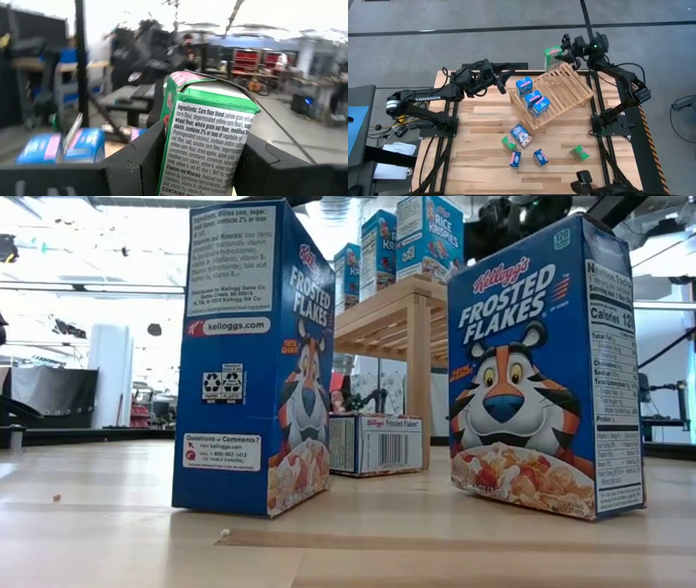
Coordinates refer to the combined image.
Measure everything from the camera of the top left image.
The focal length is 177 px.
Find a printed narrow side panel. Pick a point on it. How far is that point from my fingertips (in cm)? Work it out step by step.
Where the fingertips would meet: pixel (192, 128), depth ≈ 10.9 cm
Printed narrow side panel: pixel (204, 147), depth ≈ 7.7 cm
Ahead = object depth - fingertip depth = 7.7 - 10.9 = -3.2 cm
Right of the fingertips ≈ 0.2 cm
Down from the fingertips ≈ 0.3 cm
Distance = √(ahead² + right² + down²) = √((-3.2)² + 0.2² + 0.3²) = 3.2 cm
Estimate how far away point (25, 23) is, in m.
2.252
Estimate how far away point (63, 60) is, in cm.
227.1
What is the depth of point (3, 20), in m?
2.067
